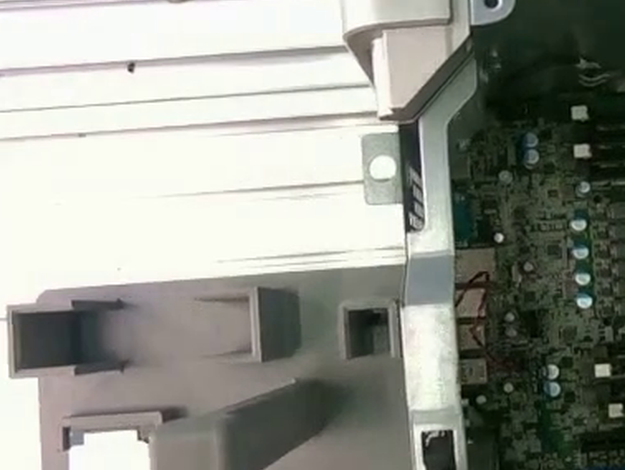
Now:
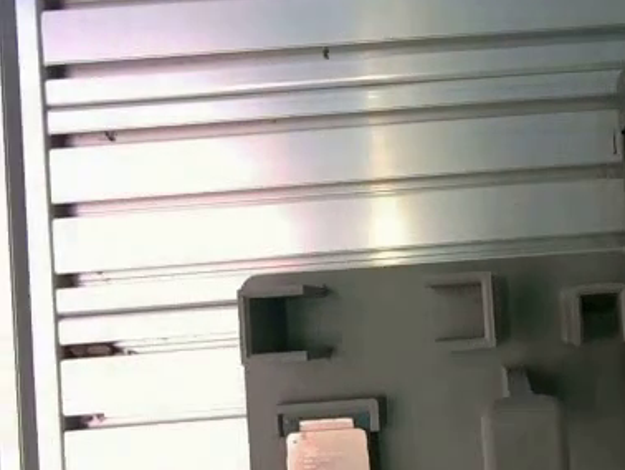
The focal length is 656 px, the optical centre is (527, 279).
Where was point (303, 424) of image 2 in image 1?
[87, 437]
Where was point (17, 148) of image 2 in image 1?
out of view
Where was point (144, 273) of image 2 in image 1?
out of view
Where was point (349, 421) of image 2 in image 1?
[133, 434]
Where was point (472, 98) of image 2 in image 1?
[269, 113]
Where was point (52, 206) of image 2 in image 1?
out of view
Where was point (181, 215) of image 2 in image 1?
out of view
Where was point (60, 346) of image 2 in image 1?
out of view
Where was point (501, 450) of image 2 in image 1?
out of view
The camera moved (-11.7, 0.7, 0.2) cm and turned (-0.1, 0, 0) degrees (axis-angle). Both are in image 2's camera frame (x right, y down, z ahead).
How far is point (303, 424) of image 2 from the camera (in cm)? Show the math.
Same point in image 1: (87, 437)
Lens distortion: too large to triangulate
Estimated depth ≈ 34.4 cm
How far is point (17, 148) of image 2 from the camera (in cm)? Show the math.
Same point in image 1: out of view, so can't triangulate
Estimated depth ≈ 36.5 cm
